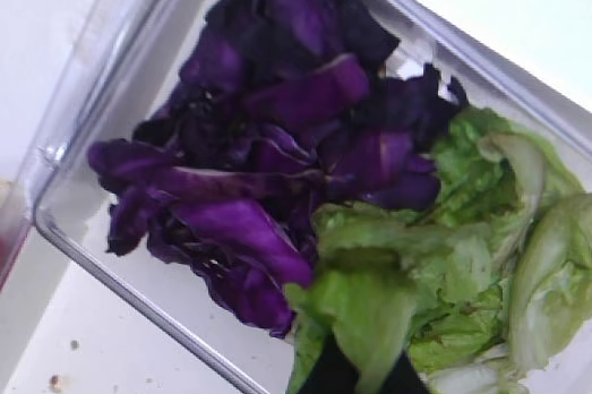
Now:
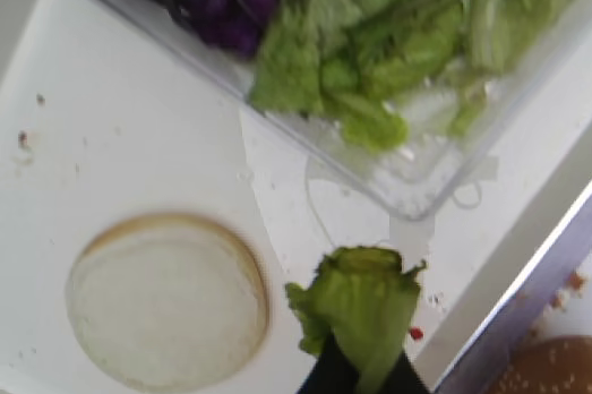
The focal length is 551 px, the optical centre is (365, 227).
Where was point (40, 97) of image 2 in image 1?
[74, 343]
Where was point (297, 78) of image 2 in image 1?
hidden
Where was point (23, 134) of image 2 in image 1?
[55, 377]
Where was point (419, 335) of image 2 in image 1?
out of view
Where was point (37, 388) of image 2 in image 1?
out of view
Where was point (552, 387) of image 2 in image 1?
out of view
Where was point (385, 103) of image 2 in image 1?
hidden
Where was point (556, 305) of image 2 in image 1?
out of view
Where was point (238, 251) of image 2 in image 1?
out of view
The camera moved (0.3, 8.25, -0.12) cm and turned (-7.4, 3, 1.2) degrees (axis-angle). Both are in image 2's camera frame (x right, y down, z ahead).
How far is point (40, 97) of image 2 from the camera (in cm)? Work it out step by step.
Same point in image 1: (74, 343)
Lens distortion: small
With the camera's turn undone = (74, 343) rotated by (7.4, -3, -1.2) degrees = (44, 279)
Shift in y = 279 - 97 = 182 px
Pixels from centre = 279 - 227 = 52 px
Depth = (focal length · move down - pixels from centre · move ahead) / shift = (551 · 8.25 - 52 · (-0.12)) / 182 = (4545.75 - (-6.24)) / 182 = 4551.99 / 182 = 25.0 cm
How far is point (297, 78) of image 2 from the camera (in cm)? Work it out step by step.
Same point in image 1: hidden, so can't triangulate
Estimated depth ≈ 20.3 cm
